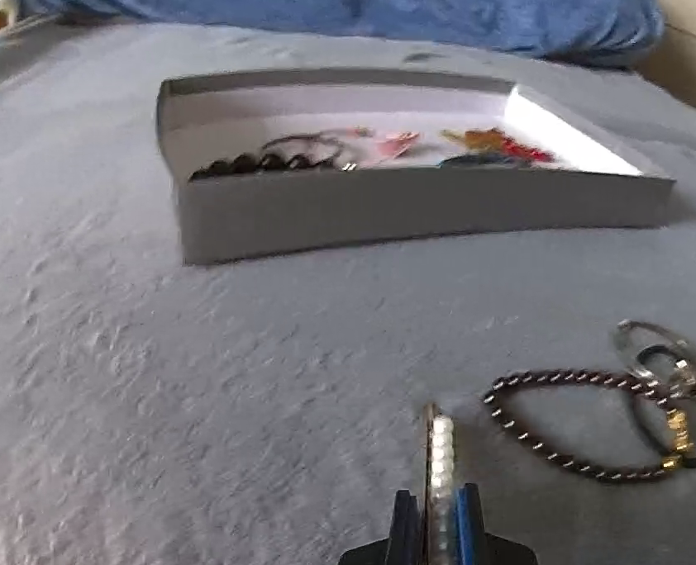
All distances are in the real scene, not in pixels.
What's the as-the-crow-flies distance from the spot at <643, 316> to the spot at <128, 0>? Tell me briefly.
About 36.3 in.
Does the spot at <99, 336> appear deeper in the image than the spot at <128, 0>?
no
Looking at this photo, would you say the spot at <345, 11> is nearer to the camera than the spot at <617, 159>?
no
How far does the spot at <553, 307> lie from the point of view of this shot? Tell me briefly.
About 8.0 in from the camera.
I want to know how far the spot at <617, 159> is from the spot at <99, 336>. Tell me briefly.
They're about 13.3 in apart.
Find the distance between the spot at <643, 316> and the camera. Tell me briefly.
Looks like 8.2 in.
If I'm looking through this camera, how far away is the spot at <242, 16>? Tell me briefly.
Roughly 31.8 in from the viewpoint.
